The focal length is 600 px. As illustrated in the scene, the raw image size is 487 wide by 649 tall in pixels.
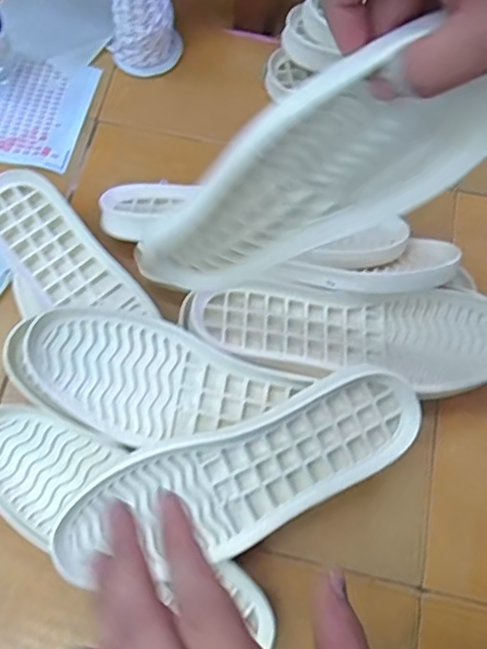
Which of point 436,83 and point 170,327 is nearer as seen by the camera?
point 436,83

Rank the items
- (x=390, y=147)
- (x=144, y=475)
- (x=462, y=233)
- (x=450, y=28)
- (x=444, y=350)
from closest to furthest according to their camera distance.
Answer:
1. (x=450, y=28)
2. (x=390, y=147)
3. (x=144, y=475)
4. (x=444, y=350)
5. (x=462, y=233)

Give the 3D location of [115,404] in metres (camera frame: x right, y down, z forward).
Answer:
(-0.103, 0.064, 0.475)

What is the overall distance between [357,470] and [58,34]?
57.6cm

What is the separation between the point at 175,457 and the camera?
0.459 metres

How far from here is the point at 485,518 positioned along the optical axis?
0.547 metres

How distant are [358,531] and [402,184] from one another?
0.332 metres

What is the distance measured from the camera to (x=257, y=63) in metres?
0.676

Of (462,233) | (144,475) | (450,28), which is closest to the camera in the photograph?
(450,28)

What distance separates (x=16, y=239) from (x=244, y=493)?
0.310 meters

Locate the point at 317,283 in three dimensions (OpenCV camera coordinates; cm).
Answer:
(6.4, -3.6, 53.1)

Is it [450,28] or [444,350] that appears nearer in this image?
[450,28]

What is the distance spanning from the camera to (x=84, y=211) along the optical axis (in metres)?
0.615

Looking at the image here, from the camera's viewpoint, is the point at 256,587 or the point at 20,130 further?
the point at 20,130

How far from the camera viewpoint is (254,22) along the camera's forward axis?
68.1 cm

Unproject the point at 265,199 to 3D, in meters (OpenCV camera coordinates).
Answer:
(0.013, -0.075, 0.358)

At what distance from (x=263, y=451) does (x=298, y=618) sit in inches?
5.78

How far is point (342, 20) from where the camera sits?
26.2 centimetres

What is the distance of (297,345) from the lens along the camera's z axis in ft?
1.697

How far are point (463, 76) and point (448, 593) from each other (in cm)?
43.9

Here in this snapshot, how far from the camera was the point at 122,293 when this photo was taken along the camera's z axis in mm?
546

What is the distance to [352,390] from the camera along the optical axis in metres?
0.476

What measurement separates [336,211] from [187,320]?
0.195 metres
